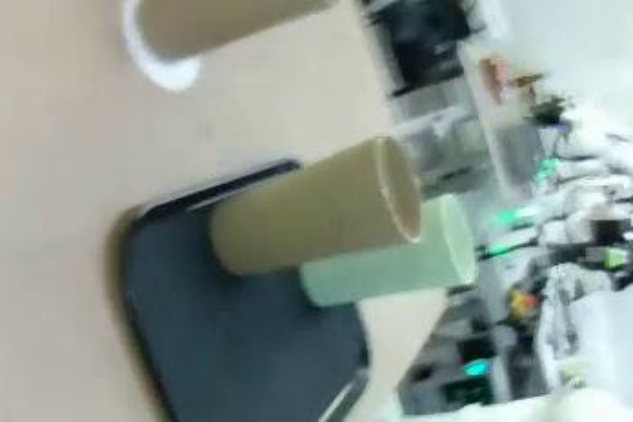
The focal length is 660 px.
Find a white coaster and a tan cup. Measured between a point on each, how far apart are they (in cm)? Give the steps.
White coaster: pixel (177, 75), depth ≈ 54.4 cm
Tan cup: pixel (353, 202), depth ≈ 46.9 cm
Offset across the image ≈ 18.6 cm
Depth offset = 54.4 - 46.9 = 7.5 cm
Distance = √(offset across the image² + depth offset²) = √(18.6² + 7.5²) = 20.1 cm
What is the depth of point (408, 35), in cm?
297.6
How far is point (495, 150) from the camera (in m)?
2.112
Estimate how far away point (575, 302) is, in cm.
250.9
